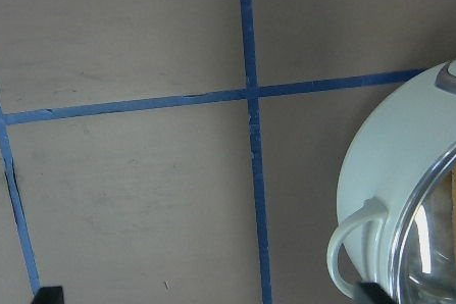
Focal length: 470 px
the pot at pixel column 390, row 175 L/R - Right
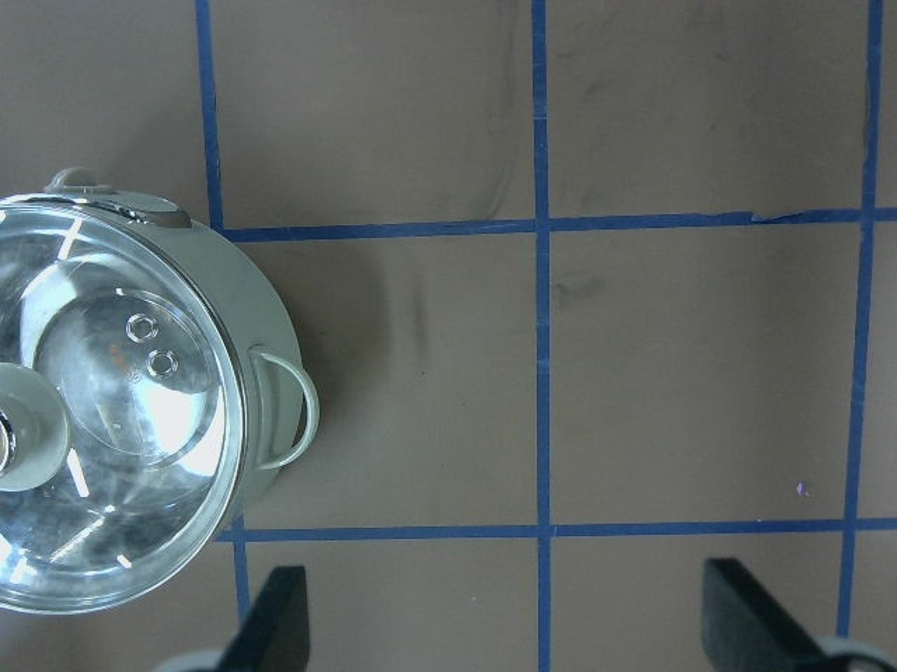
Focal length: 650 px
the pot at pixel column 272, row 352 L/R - Left
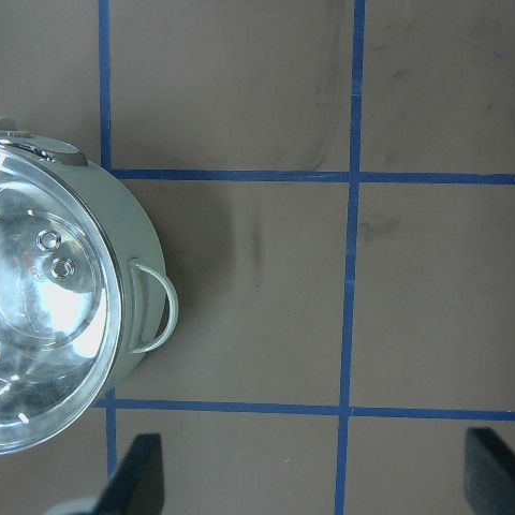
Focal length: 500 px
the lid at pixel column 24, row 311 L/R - Left
